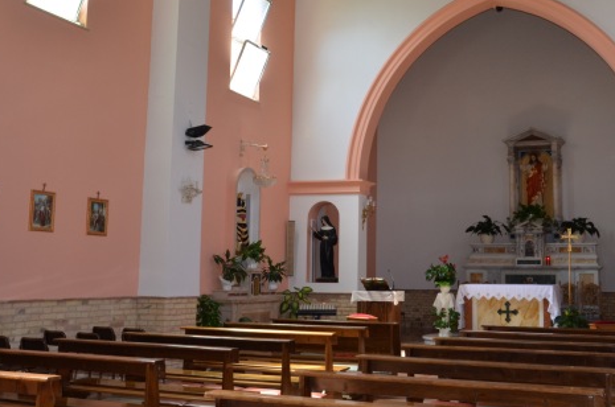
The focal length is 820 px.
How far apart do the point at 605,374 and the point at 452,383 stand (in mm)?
1274

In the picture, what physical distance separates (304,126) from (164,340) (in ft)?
26.7

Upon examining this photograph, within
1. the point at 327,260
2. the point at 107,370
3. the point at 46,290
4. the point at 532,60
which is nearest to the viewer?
the point at 107,370

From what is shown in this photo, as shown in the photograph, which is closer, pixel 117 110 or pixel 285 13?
pixel 117 110

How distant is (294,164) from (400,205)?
14.3 feet

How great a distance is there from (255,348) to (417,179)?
1212 centimetres

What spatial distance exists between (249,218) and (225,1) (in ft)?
11.6

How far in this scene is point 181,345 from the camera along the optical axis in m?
6.51

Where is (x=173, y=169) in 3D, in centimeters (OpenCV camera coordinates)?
(-176, -45, 1098)

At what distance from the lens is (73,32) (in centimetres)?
982

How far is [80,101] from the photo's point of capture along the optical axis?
9934 millimetres

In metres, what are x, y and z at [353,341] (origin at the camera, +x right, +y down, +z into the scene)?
(0.62, 1.84, 11.03)

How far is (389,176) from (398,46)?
503cm

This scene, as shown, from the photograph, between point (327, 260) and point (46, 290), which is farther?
point (327, 260)

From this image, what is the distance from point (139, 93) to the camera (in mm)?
10998

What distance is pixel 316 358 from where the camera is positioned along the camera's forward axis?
9.41m

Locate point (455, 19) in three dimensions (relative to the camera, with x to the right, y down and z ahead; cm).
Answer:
(258, -322, 1406)

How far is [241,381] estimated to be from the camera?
7224 millimetres

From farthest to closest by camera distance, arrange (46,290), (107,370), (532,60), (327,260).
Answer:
(532,60)
(327,260)
(46,290)
(107,370)

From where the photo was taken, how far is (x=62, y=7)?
971 cm

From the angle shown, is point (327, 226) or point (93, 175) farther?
point (327, 226)

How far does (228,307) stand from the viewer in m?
12.1

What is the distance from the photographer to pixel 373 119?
14.5 m
